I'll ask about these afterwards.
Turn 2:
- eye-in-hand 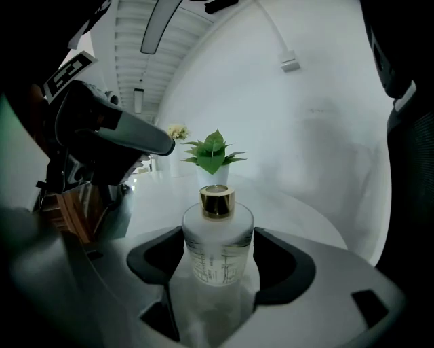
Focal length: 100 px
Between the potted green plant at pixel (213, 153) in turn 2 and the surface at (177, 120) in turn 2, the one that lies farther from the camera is the surface at (177, 120) in turn 2.
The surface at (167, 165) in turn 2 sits 2.217 meters from the camera.
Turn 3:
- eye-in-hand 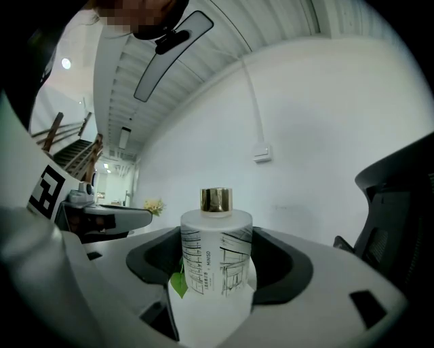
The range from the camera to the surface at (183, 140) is 1.109 meters.
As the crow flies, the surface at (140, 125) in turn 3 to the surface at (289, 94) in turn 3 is 2.907 meters.
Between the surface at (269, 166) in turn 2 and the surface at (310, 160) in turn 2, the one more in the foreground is the surface at (310, 160) in turn 2.
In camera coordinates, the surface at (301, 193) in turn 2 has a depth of 0.376 meters.
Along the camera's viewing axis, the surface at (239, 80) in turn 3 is 0.775 meters out.
